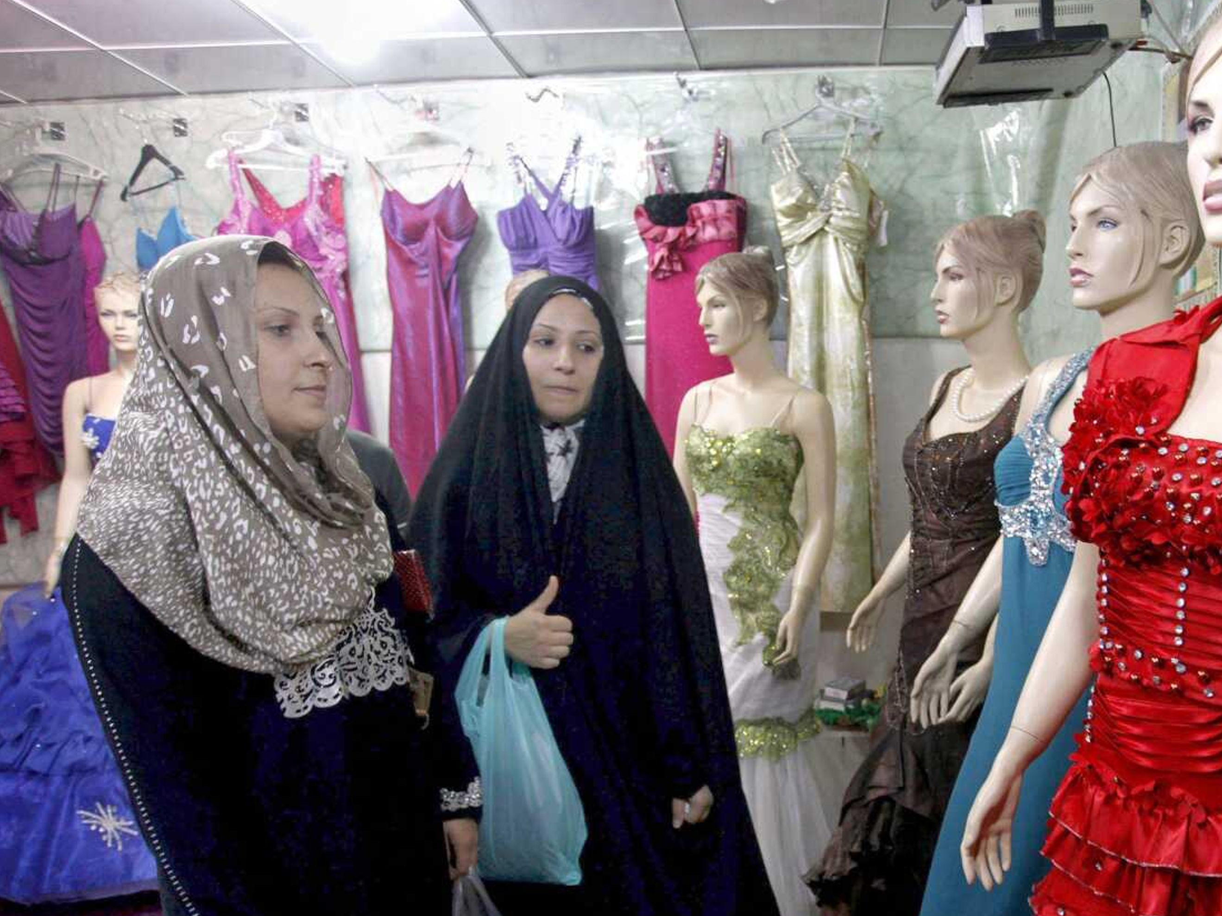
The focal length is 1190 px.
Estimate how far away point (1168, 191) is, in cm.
173.5
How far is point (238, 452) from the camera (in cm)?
144.8
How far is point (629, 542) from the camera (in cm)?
194.2
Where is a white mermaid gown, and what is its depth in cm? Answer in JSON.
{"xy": [748, 638], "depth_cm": 283.5}
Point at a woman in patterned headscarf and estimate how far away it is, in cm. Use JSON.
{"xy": [275, 743], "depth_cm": 148.0}
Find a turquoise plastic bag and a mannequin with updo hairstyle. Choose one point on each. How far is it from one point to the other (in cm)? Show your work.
Turquoise plastic bag: pixel (519, 771), depth: about 185.1 cm
Mannequin with updo hairstyle: pixel (937, 588), depth: about 234.5 cm
Gap across the image: about 79.0 cm
Depth gap = 234.5 - 185.1 = 49.4 cm
Distance = sqrt(gap across the image^2 + depth gap^2) = sqrt(79.0^2 + 49.4^2) = 93.2 cm
